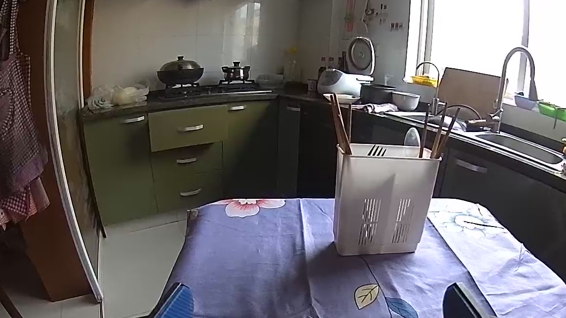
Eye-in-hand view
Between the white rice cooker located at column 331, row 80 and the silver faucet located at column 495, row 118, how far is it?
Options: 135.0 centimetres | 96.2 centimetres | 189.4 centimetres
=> 96.2 centimetres
